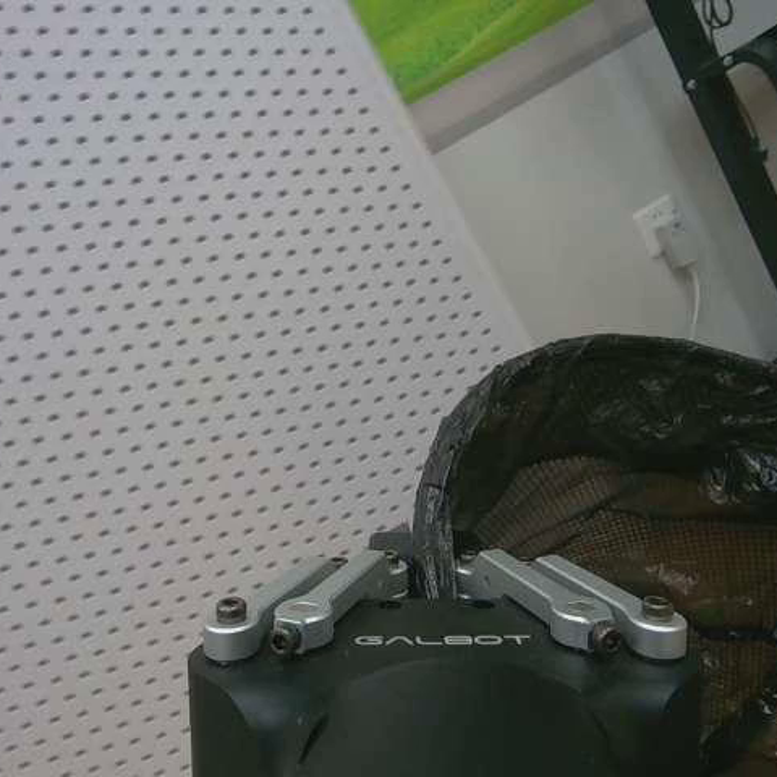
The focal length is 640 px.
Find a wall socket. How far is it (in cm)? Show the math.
Location: (658, 214)
Opposite edges: (642, 236), (681, 216)
Size in pixels = √((681 - 642)² + (236 - 216)²) = 44 px
Actual size ≈ 7.1 cm
Depth = focal length × actual size / size in pixels = 640 × 7.1 / 44 = 103.3 cm
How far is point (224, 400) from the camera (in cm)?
46.4
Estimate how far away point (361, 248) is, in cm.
47.7
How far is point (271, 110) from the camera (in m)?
0.455
